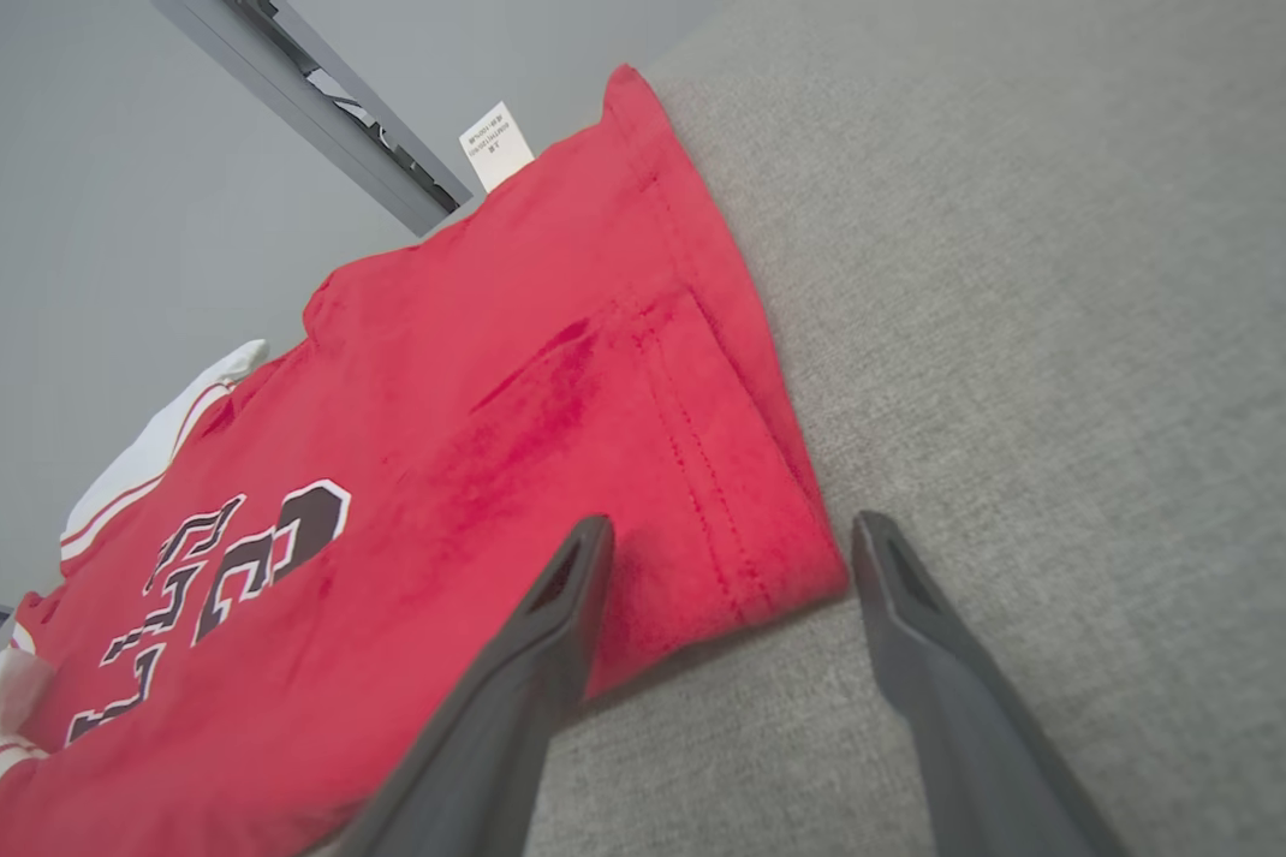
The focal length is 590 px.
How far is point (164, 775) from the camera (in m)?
0.146
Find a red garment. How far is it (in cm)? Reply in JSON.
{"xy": [529, 382], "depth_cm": 14.3}
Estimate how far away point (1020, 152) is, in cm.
12.1
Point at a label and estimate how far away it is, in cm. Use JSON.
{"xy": [492, 142], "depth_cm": 24.1}
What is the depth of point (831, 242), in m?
0.133
